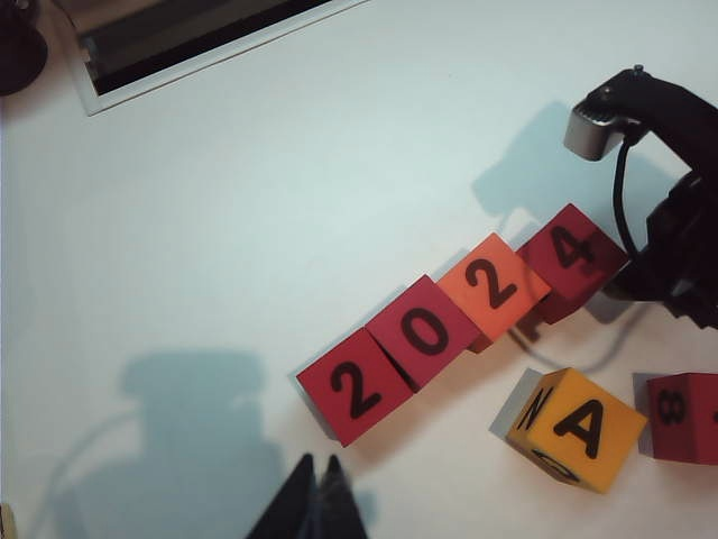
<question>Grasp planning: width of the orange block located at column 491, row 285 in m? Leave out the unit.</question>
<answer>0.048</answer>
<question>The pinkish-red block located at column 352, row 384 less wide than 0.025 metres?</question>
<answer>no</answer>
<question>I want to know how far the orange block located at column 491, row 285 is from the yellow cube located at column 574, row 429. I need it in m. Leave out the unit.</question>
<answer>0.093</answer>
